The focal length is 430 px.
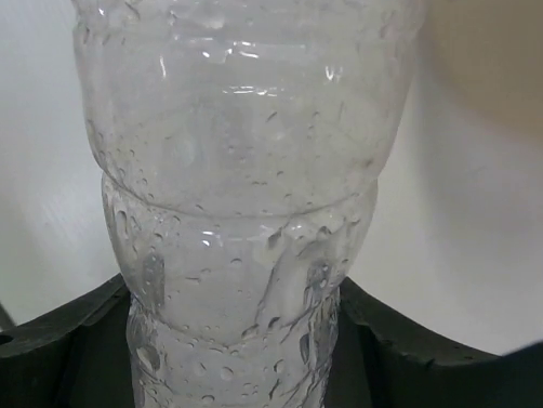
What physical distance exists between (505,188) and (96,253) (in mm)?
304

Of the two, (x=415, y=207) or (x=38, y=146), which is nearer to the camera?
(x=38, y=146)

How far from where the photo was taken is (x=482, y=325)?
1.229 ft

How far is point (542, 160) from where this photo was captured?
333mm

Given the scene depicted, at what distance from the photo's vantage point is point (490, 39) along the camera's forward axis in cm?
21.7

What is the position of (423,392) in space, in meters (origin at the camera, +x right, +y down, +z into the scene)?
(0.018, 0.023, 0.051)

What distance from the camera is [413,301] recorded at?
348 millimetres

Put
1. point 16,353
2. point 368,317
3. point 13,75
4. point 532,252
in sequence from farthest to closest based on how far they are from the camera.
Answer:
point 532,252, point 13,75, point 368,317, point 16,353

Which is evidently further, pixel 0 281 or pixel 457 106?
pixel 457 106

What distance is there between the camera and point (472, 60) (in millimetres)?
238

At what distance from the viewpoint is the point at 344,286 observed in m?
0.113

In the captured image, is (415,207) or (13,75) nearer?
(13,75)

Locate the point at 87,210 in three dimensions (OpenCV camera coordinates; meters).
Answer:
(-0.117, 0.004, 0.264)

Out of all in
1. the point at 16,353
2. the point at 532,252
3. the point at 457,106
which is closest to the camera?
the point at 16,353

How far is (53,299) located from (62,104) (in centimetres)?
13.0

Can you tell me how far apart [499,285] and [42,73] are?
0.375m

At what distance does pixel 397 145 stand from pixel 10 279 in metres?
0.274

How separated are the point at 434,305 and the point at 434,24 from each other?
0.219 metres

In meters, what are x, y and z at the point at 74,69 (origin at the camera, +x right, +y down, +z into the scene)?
(-0.113, -0.076, 0.236)

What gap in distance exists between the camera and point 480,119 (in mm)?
285

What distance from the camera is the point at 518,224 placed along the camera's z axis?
0.347m

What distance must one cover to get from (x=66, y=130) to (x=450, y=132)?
0.837 feet

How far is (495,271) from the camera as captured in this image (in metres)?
0.358
